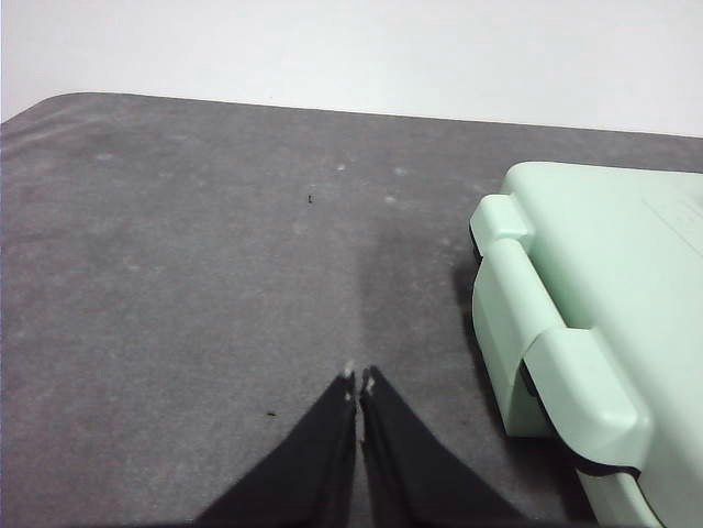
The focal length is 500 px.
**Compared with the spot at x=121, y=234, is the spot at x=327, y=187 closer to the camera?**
no

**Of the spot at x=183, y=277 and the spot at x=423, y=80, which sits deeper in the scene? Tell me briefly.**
The spot at x=423, y=80 sits farther back.

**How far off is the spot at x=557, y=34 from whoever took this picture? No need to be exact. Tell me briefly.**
I'd estimate 64 centimeters.

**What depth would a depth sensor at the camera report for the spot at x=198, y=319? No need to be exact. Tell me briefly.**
About 31 centimeters from the camera.

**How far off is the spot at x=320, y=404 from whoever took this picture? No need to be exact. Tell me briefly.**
10 centimeters.

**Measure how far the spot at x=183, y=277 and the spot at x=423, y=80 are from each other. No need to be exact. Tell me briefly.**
Roughly 46 centimeters in a straight line.

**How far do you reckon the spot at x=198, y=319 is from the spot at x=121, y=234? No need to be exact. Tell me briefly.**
12 centimeters

